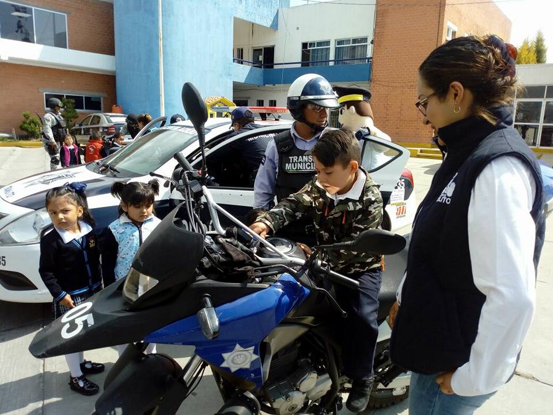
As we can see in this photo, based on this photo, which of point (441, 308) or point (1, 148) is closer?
point (441, 308)

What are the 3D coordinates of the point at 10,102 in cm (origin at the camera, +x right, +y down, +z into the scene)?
(-1223, -483, 1920)

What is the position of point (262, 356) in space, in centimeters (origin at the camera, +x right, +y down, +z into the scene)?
(-6, 61, 170)

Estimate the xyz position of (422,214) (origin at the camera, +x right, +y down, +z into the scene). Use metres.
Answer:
(0.49, 0.02, 1.39)

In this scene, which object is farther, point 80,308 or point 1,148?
point 1,148

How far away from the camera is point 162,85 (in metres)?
16.9

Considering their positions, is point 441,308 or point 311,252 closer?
point 441,308

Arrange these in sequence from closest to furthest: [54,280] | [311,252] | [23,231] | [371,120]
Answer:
[311,252], [54,280], [23,231], [371,120]

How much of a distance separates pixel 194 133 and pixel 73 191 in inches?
70.6

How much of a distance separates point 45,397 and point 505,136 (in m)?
2.96

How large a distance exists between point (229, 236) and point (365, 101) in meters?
4.97

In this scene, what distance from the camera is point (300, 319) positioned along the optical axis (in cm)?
182

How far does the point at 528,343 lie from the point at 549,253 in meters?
2.83

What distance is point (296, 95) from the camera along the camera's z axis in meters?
2.78

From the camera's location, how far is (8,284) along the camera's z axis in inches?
130

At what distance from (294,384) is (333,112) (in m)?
6.64

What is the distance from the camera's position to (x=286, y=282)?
1.66m

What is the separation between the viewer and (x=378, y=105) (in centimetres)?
2094

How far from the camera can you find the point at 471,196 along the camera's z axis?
3.79ft

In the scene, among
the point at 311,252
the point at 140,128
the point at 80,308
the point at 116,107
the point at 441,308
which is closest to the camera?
the point at 441,308

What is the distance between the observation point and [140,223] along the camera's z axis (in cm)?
284

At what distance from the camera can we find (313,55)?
24.4 m

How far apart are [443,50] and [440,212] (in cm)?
50
